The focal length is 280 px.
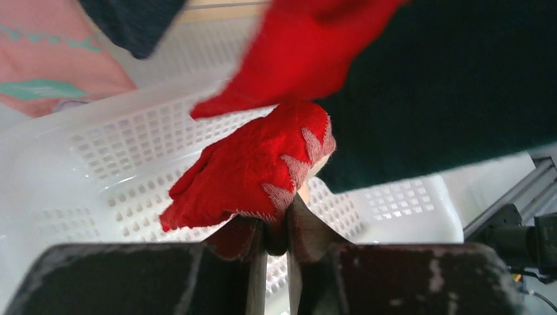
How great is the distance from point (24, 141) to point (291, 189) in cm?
17.7

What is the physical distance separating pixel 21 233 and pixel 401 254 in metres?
0.215

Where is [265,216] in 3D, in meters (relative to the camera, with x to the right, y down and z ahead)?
(-0.005, 0.021, 0.102)

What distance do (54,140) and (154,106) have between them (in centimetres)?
6.7

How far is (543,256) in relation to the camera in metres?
0.369

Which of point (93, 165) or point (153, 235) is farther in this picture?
point (153, 235)

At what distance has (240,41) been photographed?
37.5 centimetres

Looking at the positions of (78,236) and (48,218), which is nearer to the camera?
(48,218)

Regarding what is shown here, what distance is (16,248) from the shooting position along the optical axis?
0.526ft

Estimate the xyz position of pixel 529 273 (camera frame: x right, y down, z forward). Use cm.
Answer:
(36.4, 16.9, 40.9)

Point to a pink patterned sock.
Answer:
[52,65]

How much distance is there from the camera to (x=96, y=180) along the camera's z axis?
0.253 metres

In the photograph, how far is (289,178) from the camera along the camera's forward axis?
112 millimetres

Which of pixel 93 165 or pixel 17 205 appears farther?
pixel 93 165

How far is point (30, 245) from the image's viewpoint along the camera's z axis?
16.6 cm

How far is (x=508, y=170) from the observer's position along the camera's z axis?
55.2cm

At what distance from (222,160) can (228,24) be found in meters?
0.316

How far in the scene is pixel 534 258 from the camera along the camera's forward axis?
38.5 cm
